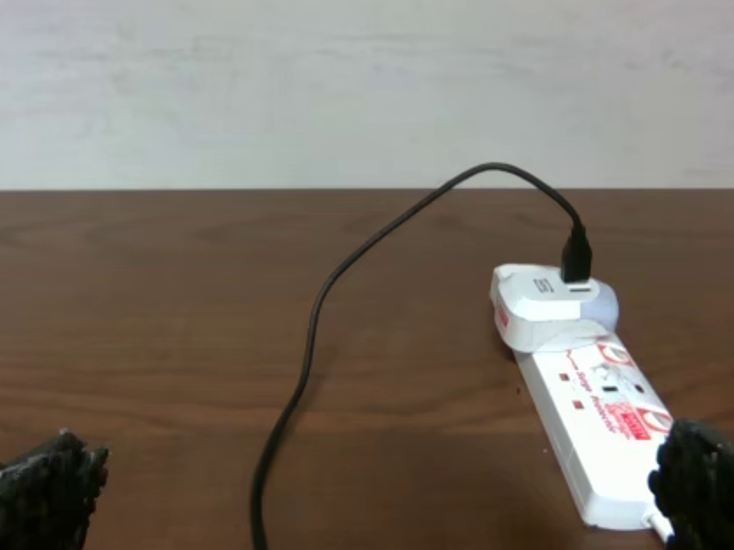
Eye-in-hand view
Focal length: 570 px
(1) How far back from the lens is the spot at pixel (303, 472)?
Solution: 29.7 cm
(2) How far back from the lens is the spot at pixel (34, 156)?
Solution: 58.7 cm
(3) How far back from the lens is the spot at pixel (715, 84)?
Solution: 57.9 cm
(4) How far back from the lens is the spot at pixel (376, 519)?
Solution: 27.3 cm
